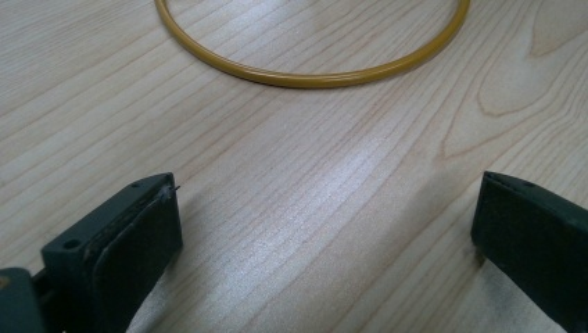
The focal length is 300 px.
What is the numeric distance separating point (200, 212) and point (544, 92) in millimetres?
142

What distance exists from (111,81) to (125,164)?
0.042 metres

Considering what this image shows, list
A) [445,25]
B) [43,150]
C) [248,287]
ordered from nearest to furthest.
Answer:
[248,287]
[43,150]
[445,25]

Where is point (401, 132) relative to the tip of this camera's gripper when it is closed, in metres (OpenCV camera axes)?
(0.031, -0.020, 0.000)

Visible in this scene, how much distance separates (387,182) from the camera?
0.105m

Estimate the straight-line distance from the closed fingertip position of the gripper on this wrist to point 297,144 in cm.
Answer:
1.8

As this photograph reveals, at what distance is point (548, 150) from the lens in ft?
0.358

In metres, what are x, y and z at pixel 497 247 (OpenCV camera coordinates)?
(0.051, 0.020, 0.075)

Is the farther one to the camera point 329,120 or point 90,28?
point 90,28

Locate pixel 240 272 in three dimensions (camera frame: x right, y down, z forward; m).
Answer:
(-0.017, 0.033, 0.094)

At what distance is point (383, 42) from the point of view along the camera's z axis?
134mm

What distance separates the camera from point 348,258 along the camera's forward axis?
3.73 inches

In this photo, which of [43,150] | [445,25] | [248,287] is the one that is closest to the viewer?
[248,287]

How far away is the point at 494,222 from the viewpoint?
0.242ft

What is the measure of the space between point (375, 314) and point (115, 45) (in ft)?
0.498

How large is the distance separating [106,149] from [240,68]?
0.060 m

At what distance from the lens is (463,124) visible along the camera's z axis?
0.115 metres

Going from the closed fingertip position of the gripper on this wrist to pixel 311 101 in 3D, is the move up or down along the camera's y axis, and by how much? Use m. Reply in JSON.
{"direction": "up", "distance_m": 0.033}

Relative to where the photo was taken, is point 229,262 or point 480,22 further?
point 480,22

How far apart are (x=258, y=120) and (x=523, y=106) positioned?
0.344 feet

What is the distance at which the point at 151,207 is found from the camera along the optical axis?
0.235 feet

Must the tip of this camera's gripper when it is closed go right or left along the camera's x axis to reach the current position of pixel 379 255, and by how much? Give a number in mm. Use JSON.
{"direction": "right", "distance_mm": 17}

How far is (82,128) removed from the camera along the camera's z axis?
117 mm

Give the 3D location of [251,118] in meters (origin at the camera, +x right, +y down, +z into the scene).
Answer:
(-0.017, -0.019, 0.118)

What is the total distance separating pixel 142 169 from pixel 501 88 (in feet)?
0.473

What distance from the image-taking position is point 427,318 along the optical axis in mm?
87

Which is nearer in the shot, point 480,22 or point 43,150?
point 43,150
